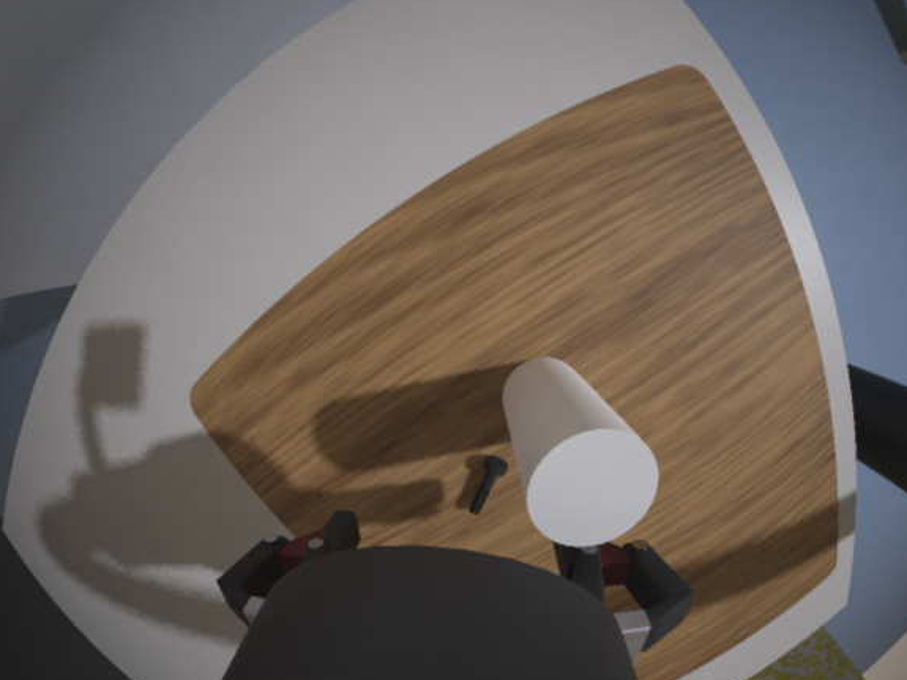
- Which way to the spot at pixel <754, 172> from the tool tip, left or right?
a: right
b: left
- a
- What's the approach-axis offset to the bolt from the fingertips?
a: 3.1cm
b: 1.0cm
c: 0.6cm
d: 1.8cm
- a
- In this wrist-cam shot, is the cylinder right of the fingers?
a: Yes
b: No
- a
